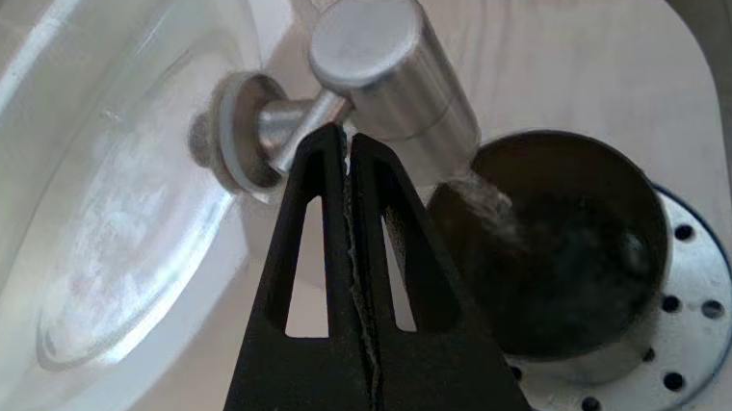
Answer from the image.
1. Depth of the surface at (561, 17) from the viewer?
The depth is 40.3 centimeters.
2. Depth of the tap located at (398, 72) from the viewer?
The depth is 12.3 centimeters.
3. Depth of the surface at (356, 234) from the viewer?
The depth is 10.0 centimeters.
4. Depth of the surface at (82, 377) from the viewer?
The depth is 16.1 centimeters.
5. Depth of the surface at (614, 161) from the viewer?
The depth is 20.9 centimeters.
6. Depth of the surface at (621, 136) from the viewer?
The depth is 36.8 centimeters.
